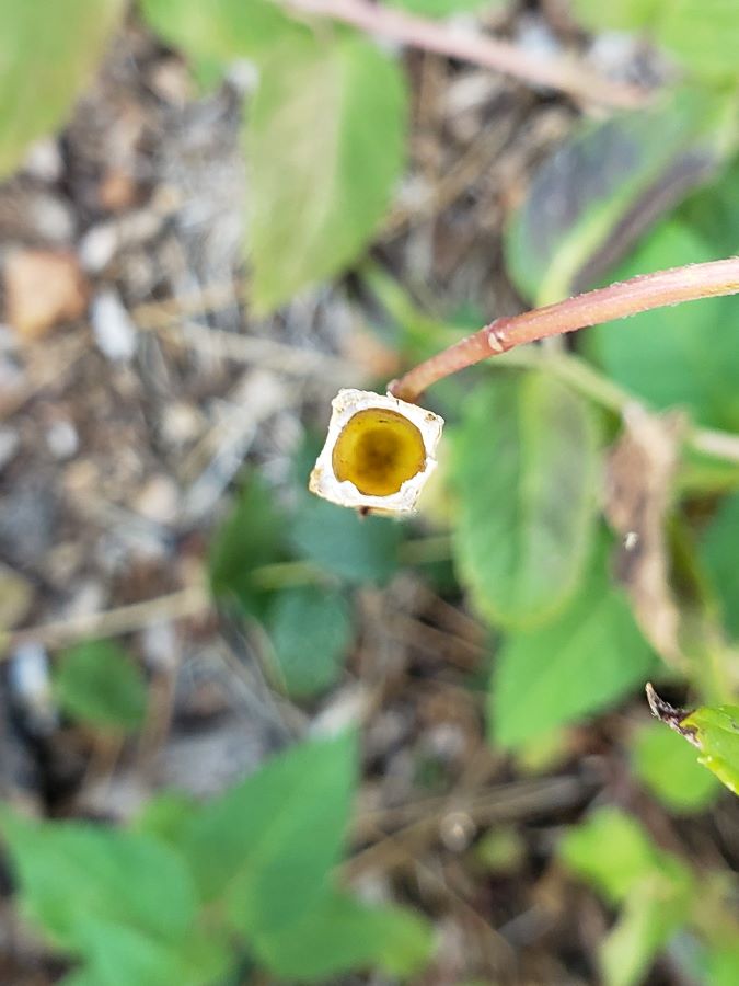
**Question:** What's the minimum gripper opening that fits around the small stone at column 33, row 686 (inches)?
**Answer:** ~0.3 inches

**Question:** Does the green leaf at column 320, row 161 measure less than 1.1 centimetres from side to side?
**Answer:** no

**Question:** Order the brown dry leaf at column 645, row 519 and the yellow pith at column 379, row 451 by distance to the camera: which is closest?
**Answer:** the yellow pith

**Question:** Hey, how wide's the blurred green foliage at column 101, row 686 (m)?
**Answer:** ~0.017 metres

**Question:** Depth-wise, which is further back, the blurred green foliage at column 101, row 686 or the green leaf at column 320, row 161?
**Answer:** the blurred green foliage

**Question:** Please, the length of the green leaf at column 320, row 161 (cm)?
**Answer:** ~5.0 centimetres

